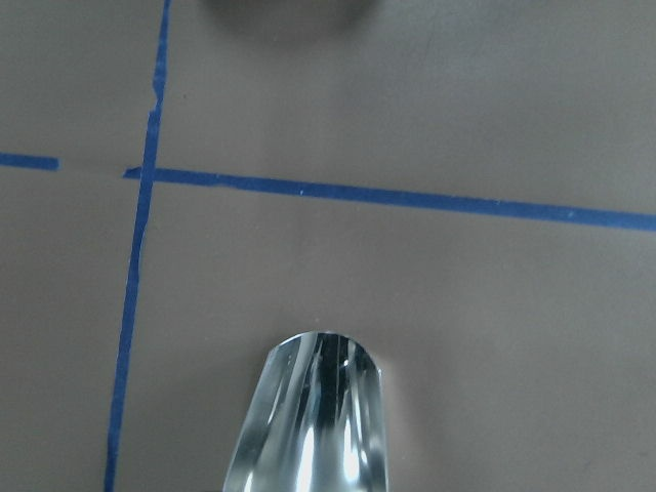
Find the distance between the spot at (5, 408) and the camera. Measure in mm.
354 mm.
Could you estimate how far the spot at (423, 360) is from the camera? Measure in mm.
Roughly 306 mm.
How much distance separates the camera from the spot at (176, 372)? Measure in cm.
Looks like 33.3 cm.
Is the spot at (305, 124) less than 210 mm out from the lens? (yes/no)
No.
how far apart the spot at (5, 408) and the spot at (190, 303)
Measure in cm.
About 16.8 cm apart.
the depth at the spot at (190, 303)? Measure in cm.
Roughly 33.2 cm.
